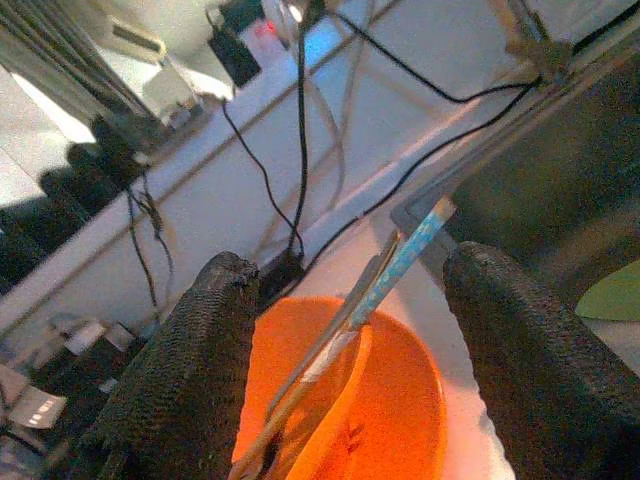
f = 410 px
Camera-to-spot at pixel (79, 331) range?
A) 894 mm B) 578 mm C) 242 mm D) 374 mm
B)
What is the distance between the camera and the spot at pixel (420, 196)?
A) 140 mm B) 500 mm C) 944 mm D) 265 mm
B)
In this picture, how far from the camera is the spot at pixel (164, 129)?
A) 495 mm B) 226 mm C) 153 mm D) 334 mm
A)
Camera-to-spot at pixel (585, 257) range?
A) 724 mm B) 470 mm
B)
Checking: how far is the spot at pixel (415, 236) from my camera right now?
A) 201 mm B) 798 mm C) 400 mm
A)
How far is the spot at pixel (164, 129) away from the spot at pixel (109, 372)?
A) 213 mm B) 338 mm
B)
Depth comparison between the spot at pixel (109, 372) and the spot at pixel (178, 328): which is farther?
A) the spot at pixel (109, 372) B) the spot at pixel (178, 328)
A)
